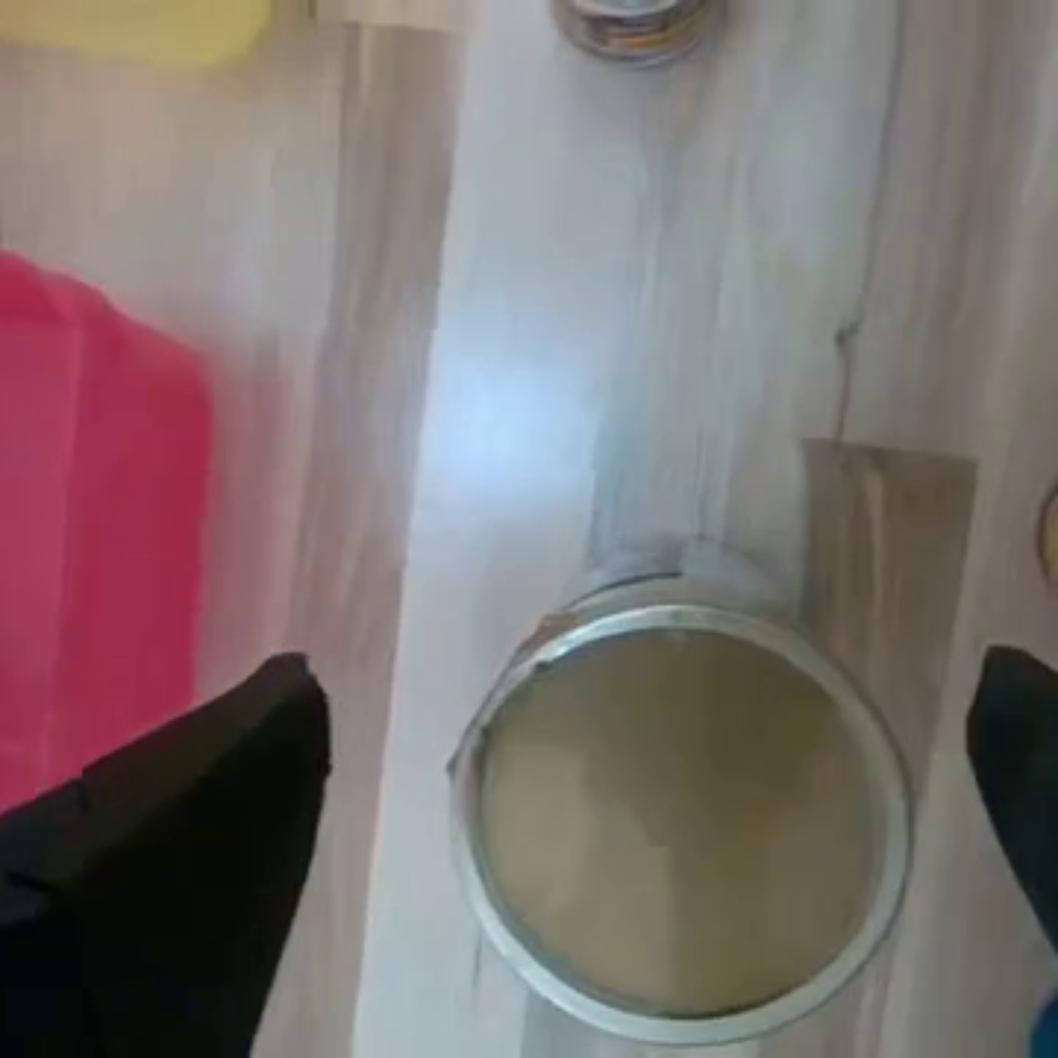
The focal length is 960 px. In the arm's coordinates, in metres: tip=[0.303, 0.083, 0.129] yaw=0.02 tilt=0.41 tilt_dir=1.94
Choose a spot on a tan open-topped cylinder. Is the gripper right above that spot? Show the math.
Tan open-topped cylinder: pixel (680, 812)
Where the gripper would land: (655, 692)
Gap right in the image ≈ 0.003 m
Gap up in the image ≈ -0.015 m
Image right, in the arm's axes = (cos(yaw), sin(yaw)) = (cos(0.02), sin(0.02)) = (1.000, 0.020)
Image up, in the arm's axes = (-sin(yaw), cos(yaw)) = (-0.020, 1.000)
Move = gap right * image right + gap up * image up = 0.003 * (1.000, 0.020) + (-0.015) * (-0.020, 1.000) = (0.003, -0.015) m
Target = tip + move = (0.303, 0.083) + (0.003, -0.015) = (0.306, 0.068) m
Distance to move = sqrt(0.003^2 + (-0.015)^2) = 0.015 m
Lined up (within 0.02 m)? 0.015 < 0.02, so yes
